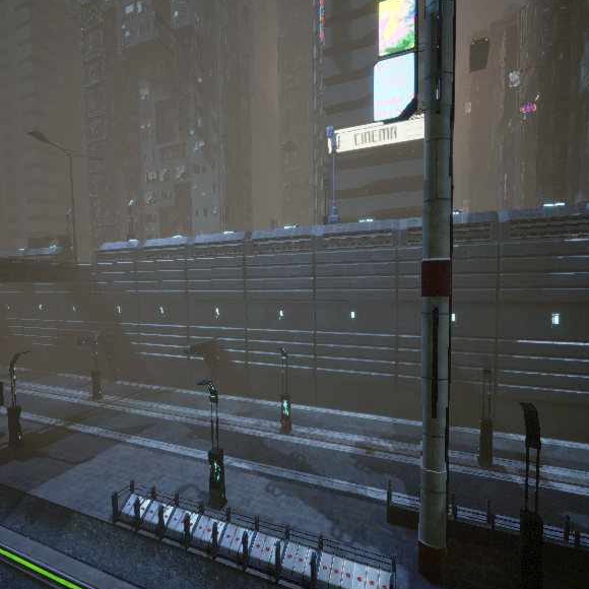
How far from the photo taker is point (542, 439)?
19.5m

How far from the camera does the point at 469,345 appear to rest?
20.9 m

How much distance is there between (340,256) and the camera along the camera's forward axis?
23.8 meters

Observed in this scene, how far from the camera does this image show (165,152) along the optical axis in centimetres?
4844

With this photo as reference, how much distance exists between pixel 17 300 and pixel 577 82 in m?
61.2

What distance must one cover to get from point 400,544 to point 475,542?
271cm

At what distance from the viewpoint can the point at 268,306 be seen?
2636cm

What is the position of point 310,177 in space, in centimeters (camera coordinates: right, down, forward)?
(303, -2271, 6387)

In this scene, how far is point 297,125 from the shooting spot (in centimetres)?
6805

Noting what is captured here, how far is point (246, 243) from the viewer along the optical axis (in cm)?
2716

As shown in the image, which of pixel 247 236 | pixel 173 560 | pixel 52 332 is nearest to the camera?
pixel 173 560

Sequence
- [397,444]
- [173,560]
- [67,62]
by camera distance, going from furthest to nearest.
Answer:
[67,62]
[397,444]
[173,560]

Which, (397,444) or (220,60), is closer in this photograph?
(397,444)

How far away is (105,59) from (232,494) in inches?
2331

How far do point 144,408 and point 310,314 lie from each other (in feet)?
48.7

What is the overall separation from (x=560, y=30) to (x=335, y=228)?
88.5ft

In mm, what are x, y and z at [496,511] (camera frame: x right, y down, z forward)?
(8398, 9051, 13344)

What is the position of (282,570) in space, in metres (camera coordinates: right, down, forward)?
(-0.39, 9.02, 10.36)

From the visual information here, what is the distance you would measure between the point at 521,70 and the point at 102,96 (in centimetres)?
5665

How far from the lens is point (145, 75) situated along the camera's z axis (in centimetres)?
4821

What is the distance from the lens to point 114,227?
4838 centimetres

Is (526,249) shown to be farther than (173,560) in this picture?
Yes
